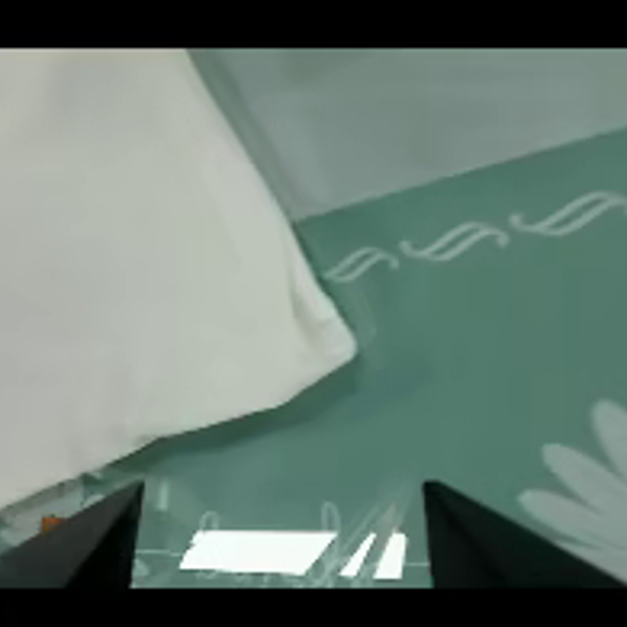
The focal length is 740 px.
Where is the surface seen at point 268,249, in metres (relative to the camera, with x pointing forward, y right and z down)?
(0.285, -0.017, -0.025)

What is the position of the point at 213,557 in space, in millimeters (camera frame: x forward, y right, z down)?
(360, -50, 122)

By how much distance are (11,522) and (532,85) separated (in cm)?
36.6

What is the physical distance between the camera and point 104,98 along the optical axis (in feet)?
0.972

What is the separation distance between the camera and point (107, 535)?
15.9 centimetres

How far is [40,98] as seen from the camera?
311 millimetres

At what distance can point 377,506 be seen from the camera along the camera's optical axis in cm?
30.3

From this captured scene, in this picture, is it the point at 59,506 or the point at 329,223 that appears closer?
the point at 329,223

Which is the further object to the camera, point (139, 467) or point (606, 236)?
point (139, 467)

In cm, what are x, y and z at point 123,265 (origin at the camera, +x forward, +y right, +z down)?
(32.3, -8.4, -2.1)

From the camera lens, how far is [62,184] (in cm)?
32.3

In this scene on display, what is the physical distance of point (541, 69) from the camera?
22.0 cm

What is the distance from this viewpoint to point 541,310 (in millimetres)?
243

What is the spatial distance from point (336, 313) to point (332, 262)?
0.064ft

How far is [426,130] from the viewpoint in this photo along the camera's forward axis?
9.65 inches

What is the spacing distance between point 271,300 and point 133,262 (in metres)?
0.070

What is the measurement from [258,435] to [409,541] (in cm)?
7.8

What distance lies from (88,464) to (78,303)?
9.2 cm

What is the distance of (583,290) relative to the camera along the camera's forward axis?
0.769 ft

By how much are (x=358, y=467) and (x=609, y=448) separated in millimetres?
97

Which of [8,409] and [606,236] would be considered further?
[8,409]
